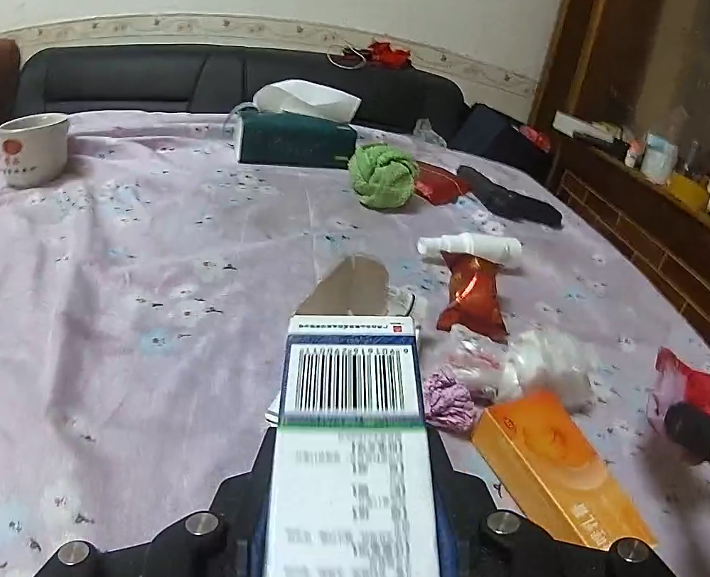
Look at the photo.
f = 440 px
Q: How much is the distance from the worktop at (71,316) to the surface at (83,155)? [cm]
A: 32.6
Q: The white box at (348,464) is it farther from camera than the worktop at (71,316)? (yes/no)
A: no
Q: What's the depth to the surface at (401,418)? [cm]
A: 9.6
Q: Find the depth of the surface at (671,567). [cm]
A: 14.6
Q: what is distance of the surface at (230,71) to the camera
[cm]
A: 139.3
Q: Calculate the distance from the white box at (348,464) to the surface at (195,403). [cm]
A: 12.7
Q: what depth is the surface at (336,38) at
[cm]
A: 157.3
